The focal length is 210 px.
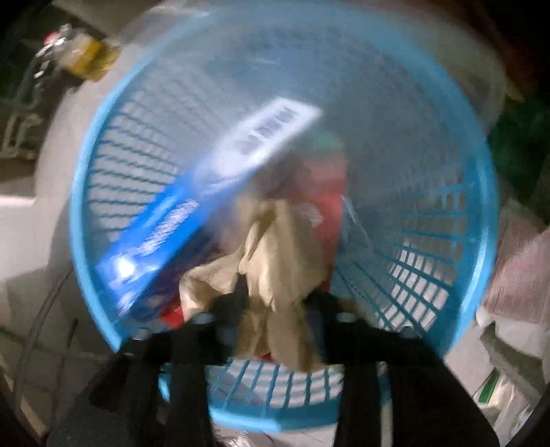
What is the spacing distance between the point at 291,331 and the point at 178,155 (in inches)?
5.73

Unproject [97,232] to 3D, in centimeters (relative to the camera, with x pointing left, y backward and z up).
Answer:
(12.8, -11.4, -0.4)

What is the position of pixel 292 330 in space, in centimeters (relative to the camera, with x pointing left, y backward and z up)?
(-0.9, -9.0, -4.8)

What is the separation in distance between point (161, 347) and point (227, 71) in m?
0.153

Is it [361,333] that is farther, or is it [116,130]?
[116,130]

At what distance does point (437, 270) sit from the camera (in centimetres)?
8.3

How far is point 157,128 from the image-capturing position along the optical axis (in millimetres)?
124

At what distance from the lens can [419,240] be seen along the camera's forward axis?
102mm

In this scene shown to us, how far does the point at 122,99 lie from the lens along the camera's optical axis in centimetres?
9.1

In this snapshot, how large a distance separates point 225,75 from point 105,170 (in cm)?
10.5

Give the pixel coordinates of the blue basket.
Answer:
[457, 192]

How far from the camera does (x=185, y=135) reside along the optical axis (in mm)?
142

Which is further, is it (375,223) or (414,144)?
(375,223)

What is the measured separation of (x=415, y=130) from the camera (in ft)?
0.287

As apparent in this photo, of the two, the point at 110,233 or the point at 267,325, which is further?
the point at 110,233

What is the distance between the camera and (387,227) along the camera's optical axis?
11.8 cm

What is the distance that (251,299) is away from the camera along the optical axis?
3.94 inches

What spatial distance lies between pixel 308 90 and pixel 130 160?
0.441 ft
